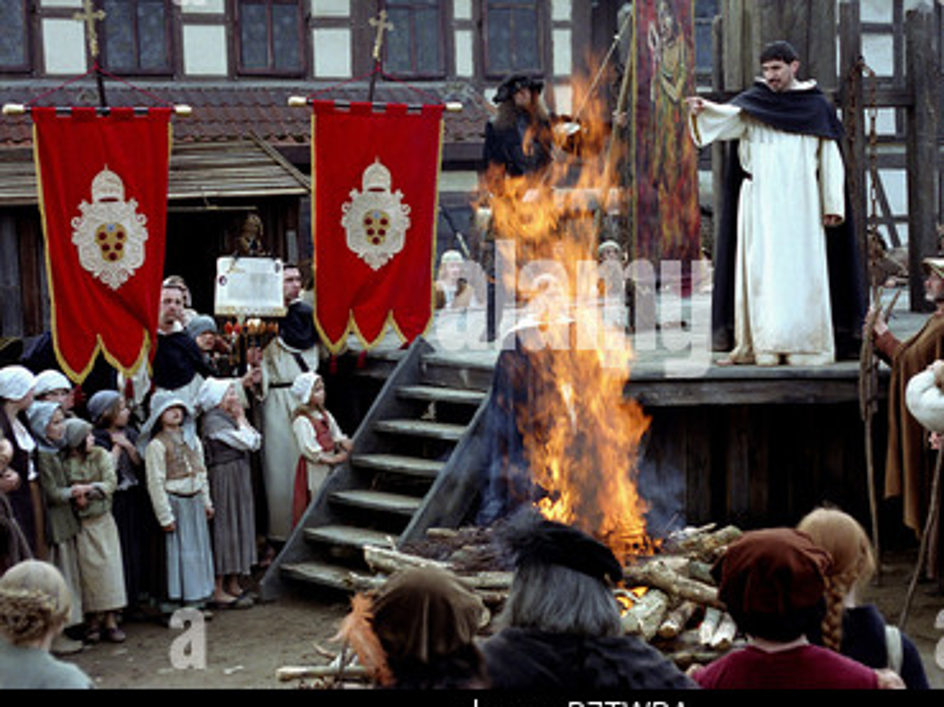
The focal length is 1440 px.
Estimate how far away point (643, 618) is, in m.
7.461
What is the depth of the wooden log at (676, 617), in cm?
758.2
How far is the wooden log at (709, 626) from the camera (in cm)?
747.5
